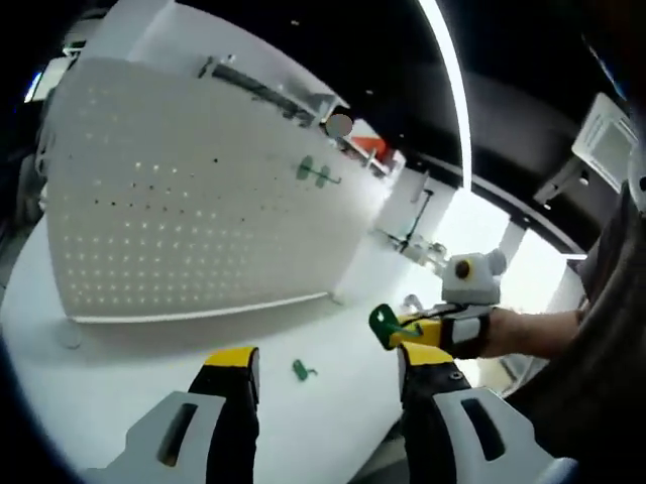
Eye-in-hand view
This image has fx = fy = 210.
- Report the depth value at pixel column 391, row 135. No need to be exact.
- about 13 feet
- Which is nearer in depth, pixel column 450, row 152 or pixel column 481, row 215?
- pixel column 450, row 152
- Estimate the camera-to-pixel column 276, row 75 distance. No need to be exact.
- about 7 feet
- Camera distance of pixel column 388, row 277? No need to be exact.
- about 4 feet
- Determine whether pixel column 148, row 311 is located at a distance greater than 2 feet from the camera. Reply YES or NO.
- NO
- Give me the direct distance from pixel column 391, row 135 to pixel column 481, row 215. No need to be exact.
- about 10 feet
